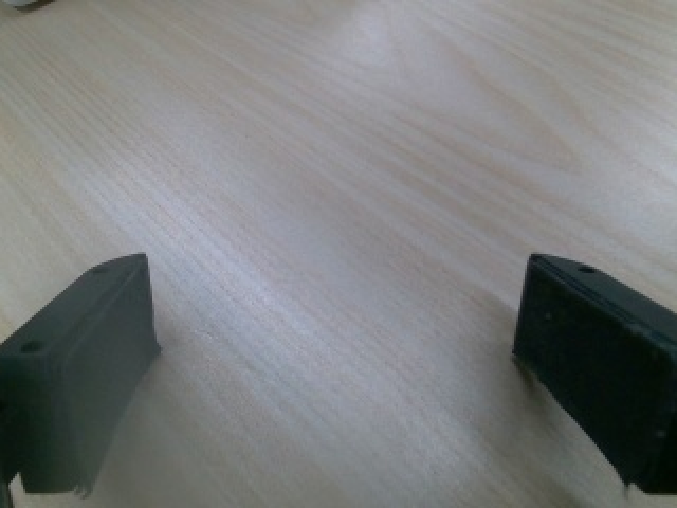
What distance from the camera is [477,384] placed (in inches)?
5.37

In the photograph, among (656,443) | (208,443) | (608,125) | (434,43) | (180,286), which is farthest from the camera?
(434,43)

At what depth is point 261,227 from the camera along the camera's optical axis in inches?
6.29

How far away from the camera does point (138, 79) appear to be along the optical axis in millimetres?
197

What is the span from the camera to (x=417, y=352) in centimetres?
14.0

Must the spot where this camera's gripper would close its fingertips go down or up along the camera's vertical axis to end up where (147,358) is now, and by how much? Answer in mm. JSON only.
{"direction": "down", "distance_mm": 20}

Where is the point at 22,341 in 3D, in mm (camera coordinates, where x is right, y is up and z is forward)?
(-46, -13, 63)

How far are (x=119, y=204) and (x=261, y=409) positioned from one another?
0.301 feet

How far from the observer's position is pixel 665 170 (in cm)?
18.2

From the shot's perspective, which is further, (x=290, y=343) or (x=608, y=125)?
(x=608, y=125)

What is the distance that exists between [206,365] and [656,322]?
0.108 metres

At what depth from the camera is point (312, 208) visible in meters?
0.165

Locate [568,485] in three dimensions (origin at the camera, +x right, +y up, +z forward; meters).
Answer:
(0.059, -0.060, 0.125)

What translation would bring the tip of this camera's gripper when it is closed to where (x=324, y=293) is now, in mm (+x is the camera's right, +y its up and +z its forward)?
(-3, -6, 35)

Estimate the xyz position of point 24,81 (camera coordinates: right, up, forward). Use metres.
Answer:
(-0.142, 0.078, 0.193)

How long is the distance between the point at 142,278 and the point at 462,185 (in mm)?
120

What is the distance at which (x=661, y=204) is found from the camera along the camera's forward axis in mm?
173

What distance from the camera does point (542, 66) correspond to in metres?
0.209

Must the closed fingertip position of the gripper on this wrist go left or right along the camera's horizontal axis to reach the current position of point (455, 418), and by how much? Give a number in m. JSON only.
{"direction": "right", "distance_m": 0.034}

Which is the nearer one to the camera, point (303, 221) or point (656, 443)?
point (656, 443)

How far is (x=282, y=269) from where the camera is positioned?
15.1cm

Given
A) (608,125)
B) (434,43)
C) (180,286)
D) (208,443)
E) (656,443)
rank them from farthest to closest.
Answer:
(434,43) > (608,125) > (180,286) > (208,443) > (656,443)

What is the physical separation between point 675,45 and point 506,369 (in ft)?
0.594

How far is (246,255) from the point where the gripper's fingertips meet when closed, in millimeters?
51

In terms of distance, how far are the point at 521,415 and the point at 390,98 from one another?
0.130m

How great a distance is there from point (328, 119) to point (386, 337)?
0.310 feet

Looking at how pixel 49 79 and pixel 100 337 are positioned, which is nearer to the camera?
pixel 100 337
